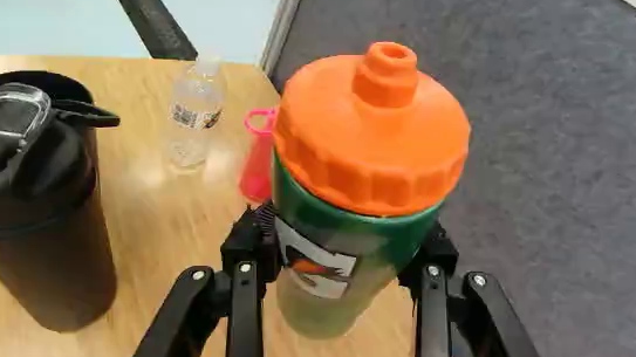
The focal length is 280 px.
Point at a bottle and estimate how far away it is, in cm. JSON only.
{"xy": [196, 107], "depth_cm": 36.9}
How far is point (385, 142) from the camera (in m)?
0.076
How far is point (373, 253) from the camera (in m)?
0.094
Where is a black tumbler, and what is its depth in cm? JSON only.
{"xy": [27, 203], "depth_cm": 14.5}
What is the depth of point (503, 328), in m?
0.100
